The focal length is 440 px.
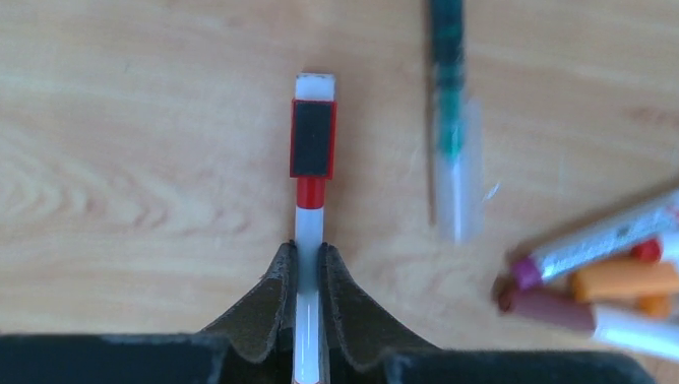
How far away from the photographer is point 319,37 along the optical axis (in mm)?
135

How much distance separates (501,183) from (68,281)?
0.16 metres

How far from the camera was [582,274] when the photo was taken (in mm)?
153

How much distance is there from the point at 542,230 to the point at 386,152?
6.1 centimetres

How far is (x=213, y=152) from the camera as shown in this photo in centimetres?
14.5

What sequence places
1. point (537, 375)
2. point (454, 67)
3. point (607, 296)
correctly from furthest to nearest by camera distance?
point (607, 296), point (454, 67), point (537, 375)

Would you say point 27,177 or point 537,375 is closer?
point 537,375

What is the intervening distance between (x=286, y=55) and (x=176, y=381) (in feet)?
0.39

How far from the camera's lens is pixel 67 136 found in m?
0.14

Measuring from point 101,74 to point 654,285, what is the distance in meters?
0.19

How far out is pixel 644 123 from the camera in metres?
0.14

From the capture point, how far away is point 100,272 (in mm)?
157

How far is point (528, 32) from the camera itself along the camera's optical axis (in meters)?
0.14

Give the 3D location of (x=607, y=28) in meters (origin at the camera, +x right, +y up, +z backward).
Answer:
(0.080, 0.049, -0.136)

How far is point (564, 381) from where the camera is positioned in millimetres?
34

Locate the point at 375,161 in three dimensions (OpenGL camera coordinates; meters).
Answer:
(0.012, 0.010, -0.147)

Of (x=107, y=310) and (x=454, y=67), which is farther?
(x=107, y=310)

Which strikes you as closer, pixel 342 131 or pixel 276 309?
pixel 276 309

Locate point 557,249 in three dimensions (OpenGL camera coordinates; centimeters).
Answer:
(7.3, -1.9, -15.1)

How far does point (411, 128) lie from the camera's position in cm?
14.4

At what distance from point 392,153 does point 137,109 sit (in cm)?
8.5

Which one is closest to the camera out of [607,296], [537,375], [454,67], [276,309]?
[537,375]

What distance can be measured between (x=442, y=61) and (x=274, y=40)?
5.1cm
